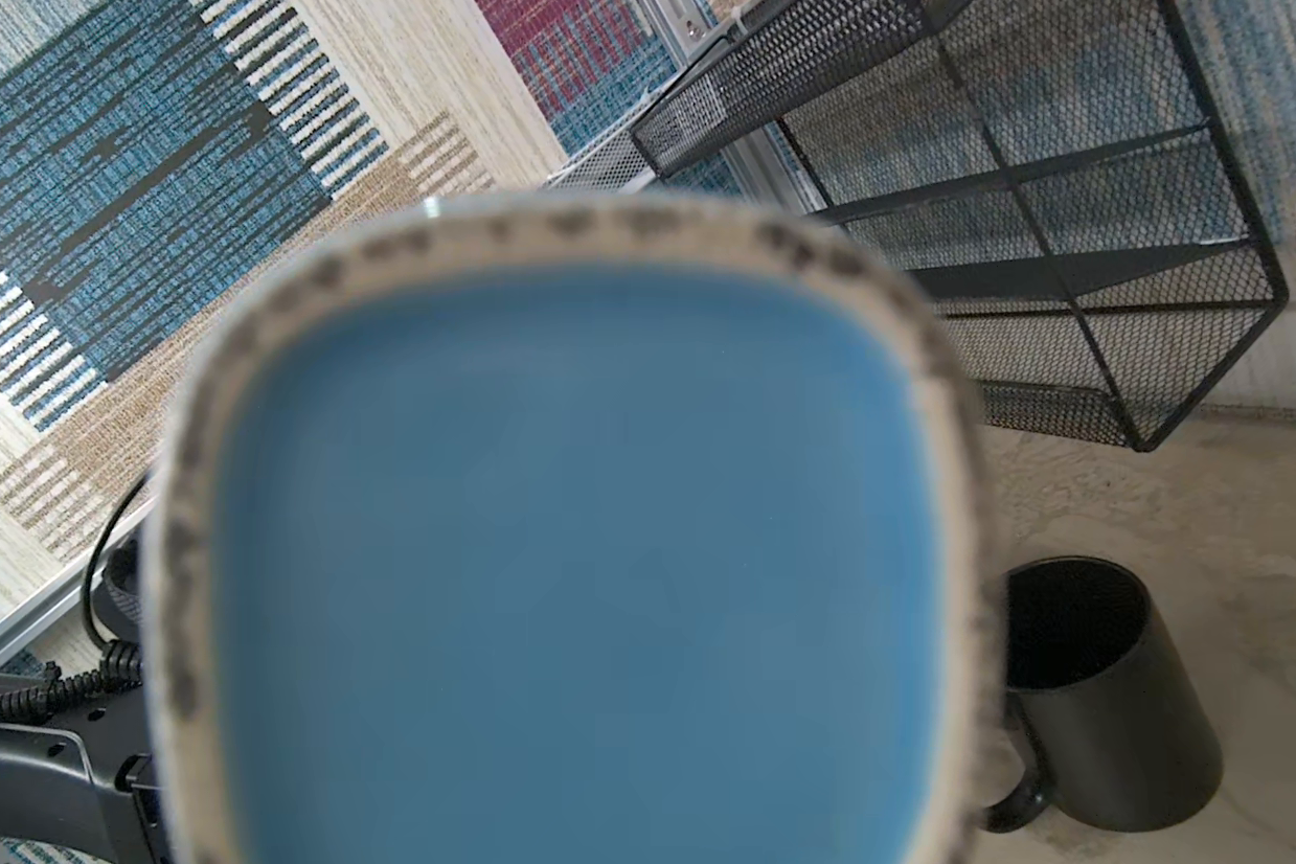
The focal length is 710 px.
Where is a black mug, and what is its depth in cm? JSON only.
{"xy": [1116, 742], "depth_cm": 31.2}
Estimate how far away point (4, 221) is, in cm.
59.2
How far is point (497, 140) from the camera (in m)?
0.68
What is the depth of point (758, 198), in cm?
74.2
